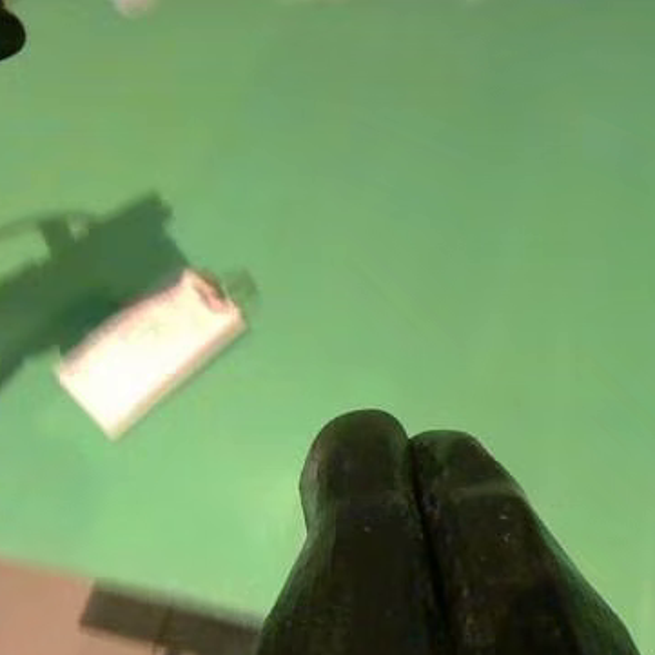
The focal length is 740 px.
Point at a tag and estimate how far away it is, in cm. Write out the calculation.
Pixel: (151, 351)
Endpoints: (80, 406), (242, 272)
Size in pixels = √((242 − 80)² + (406 − 272)²) = 210 px
Physical size ≈ 9.6 cm
Depth = focal length × physical size ÷ size in pixels = 740 × 9.6 ÷ 210 = 33.8 cm
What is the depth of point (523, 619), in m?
0.061
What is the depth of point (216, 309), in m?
0.334
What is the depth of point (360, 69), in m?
0.423
